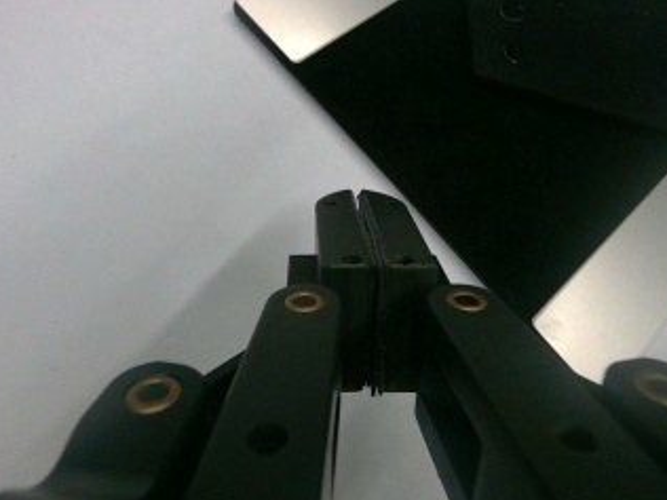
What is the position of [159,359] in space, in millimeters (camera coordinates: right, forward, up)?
(-43, 111, -27)

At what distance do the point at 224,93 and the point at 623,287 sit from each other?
0.444 ft

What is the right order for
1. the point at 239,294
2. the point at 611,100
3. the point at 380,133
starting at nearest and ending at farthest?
the point at 239,294
the point at 380,133
the point at 611,100

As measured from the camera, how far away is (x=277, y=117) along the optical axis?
0.450 ft

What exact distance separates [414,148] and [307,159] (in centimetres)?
3.3

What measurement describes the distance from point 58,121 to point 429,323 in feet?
0.375

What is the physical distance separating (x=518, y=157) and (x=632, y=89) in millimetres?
58

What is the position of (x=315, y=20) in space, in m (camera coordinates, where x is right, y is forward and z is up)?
(-0.006, 0.150, 0.076)

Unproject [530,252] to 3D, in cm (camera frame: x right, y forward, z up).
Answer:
(5.9, 13.8, -0.1)

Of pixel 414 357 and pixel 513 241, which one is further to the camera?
pixel 513 241

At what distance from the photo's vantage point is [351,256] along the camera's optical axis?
85 millimetres

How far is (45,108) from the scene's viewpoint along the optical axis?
125 mm

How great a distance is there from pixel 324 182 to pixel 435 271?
6.0cm

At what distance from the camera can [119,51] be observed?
134 mm

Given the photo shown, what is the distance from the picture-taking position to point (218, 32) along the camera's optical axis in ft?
0.468

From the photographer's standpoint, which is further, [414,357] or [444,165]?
[444,165]

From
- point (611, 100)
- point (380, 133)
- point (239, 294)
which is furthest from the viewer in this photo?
point (611, 100)

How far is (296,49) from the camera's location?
0.145m

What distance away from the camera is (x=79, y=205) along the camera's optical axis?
119 mm

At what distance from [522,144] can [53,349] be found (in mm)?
146

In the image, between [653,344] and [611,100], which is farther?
[611,100]

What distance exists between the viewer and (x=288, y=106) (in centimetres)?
13.9

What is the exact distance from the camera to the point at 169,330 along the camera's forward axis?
4.48 inches
